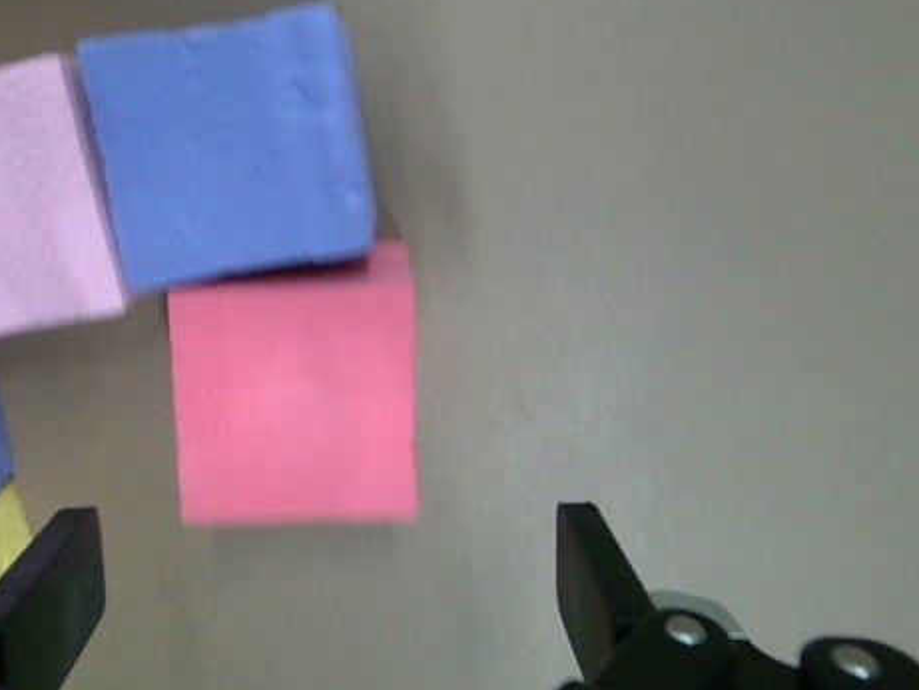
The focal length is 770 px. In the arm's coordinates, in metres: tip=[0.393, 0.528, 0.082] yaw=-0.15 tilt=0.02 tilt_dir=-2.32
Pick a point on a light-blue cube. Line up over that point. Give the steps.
Light-blue cube: pixel (228, 124)
Spot straight below the gripper: (336, 470)
Offset right in the picture ≈ -0.024 m
Offset up in the picture ≈ 0.082 m
Picture right, in the arm's axes = (cos(yaw), sin(yaw)) = (cos(-0.15), sin(-0.15)) = (0.989, -0.149)
Picture up, in the arm's axes = (-sin(yaw), cos(yaw)) = (0.149, 0.989)
Move = offset right × picture right + offset up × picture up = -0.024 × (0.989, -0.149) + 0.082 × (0.149, 0.989) = (-0.012, 0.085) m
Goal = tip + move = (0.393, 0.528) + (-0.012, 0.085) = (0.381, 0.613) m
Length of the move = √((-0.012)² + 0.085²) = 0.086 m
Lined up to begin with (within 0.02 m)? 0.086 ≥ 0.02, so no
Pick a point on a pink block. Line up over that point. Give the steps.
Pink block: pixel (294, 363)
Spot straight below the gripper: (336, 470)
Offset right in the picture ≈ -0.009 m
Offset up in the picture ≈ 0.027 m
Picture right, in the arm's axes = (cos(yaw), sin(yaw)) = (cos(-0.15), sin(-0.15)) = (0.989, -0.149)
Picture up, in the arm's axes = (-sin(yaw), cos(yaw)) = (0.149, 0.989)
Move = offset right × picture right + offset up × picture up = -0.009 × (0.989, -0.149) + 0.027 × (0.149, 0.989) = (-0.005, 0.028) m
Goal = tip + move = (0.393, 0.528) + (-0.005, 0.028) = (0.388, 0.556) m
Length of the move = √((-0.005)² + 0.028²) = 0.028 m
Lined up to begin with (within 0.02 m)? 0.028 ≥ 0.02, so no
